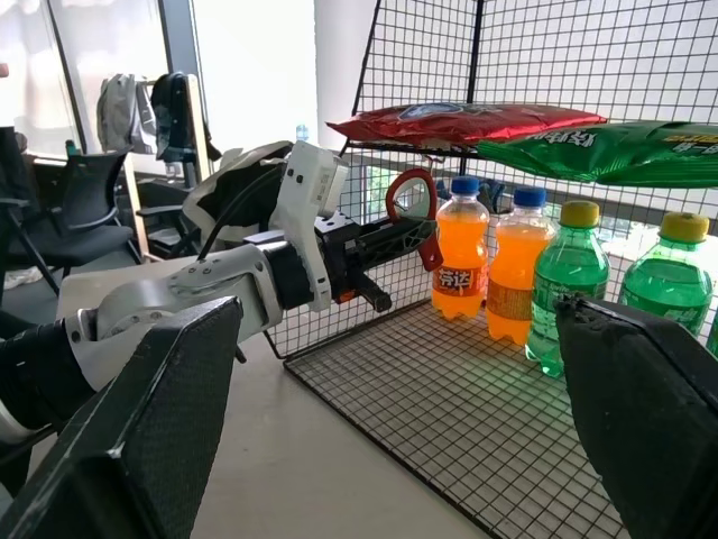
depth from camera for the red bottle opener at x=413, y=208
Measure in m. 0.363 m
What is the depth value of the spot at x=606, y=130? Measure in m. 0.229 m
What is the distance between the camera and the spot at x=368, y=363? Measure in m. 0.419 m
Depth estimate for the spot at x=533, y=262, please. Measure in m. 0.403 m
